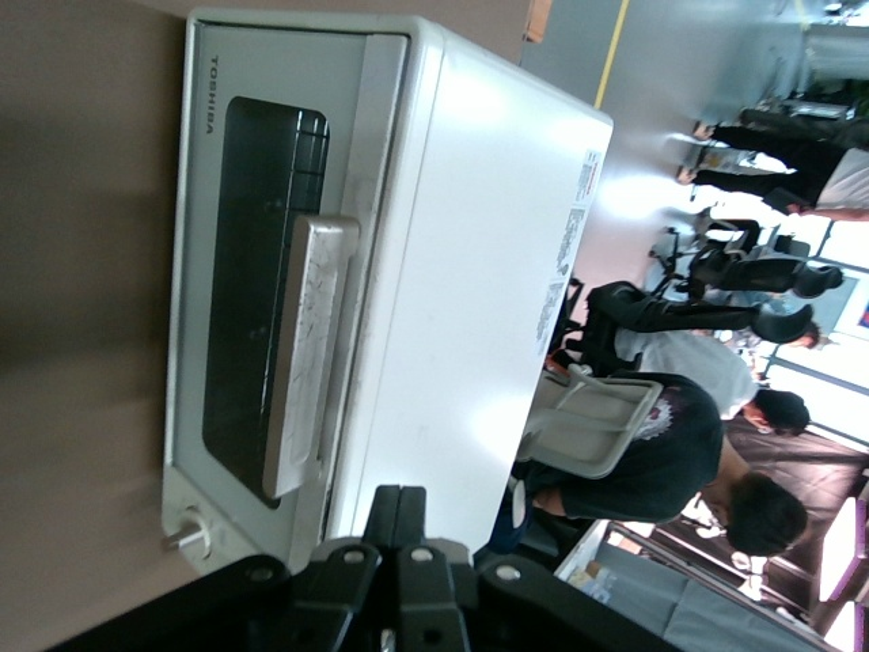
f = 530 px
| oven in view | Yes. |
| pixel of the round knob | x=192, y=537 |
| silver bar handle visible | Yes. |
